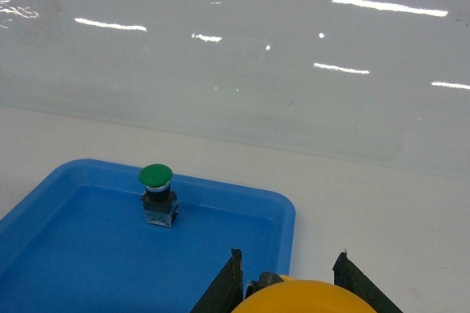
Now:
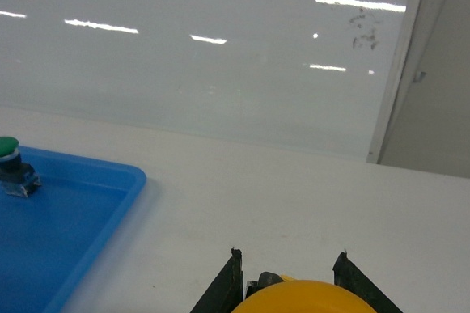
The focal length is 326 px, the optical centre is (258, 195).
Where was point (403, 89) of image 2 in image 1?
out of view
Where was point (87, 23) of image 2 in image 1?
[199, 38]
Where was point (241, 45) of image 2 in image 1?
[364, 62]
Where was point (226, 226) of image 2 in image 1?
[382, 257]
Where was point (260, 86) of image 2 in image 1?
[378, 104]
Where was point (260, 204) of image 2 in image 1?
[404, 231]
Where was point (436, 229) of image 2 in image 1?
out of view
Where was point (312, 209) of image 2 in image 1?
[458, 236]
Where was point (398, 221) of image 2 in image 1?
out of view
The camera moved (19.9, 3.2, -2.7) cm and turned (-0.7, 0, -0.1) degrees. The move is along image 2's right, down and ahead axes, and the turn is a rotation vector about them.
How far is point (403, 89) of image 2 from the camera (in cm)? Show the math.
Same point in image 1: out of view, so can't triangulate
Depth by eye ≈ 54.2 cm
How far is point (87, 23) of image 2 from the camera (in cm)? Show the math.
Same point in image 1: (199, 38)
Lens distortion: small
With the camera's turn undone = (199, 38) rotated by (0.7, 0, 0.1) degrees = (199, 33)
Shift in x = 199 - 87 = 112 px
Pixels from centre = 199 - 258 = -59 px
Depth = (focal length × move right - pixels from centre × move ahead) / shift = (326 × 19.9 - (-59) × (-2.7)) / 112 = (6487.4 - 159.3) / 112 = 6328.1 / 112 = 56.5 cm
